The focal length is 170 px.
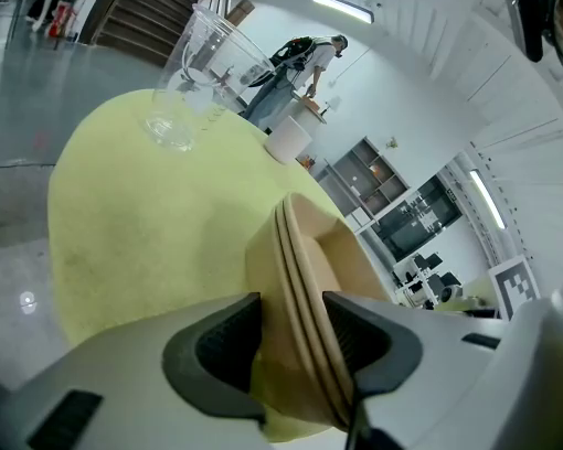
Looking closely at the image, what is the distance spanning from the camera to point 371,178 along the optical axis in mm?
1864

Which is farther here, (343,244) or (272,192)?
(272,192)

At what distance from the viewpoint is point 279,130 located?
338 millimetres

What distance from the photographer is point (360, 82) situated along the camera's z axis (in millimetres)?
1644

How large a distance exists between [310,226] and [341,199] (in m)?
2.077

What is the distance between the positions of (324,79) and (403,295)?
14.449ft

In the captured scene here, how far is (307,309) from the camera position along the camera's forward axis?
76mm

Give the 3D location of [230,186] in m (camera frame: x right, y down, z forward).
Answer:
(-0.056, -0.041, 0.173)

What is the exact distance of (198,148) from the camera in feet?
0.558

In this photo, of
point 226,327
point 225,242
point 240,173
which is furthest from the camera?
point 240,173

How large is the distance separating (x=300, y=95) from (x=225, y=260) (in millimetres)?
2734

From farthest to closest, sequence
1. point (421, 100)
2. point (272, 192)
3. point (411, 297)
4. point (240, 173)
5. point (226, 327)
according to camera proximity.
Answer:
point (411, 297)
point (421, 100)
point (272, 192)
point (240, 173)
point (226, 327)

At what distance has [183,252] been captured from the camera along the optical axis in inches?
3.61

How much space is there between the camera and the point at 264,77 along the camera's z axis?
1.243 metres

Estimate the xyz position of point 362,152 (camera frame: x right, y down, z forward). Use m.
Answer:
(1.016, -0.905, 1.839)

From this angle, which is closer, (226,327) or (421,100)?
(226,327)

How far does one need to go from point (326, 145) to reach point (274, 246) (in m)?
2.323

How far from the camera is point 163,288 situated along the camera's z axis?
71 millimetres

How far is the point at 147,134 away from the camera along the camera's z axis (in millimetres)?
116

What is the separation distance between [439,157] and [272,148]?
231.4 centimetres

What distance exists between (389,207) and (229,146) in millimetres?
2129

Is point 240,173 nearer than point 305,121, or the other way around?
point 240,173

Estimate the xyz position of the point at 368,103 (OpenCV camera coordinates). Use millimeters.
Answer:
(1115, -1579, 1679)
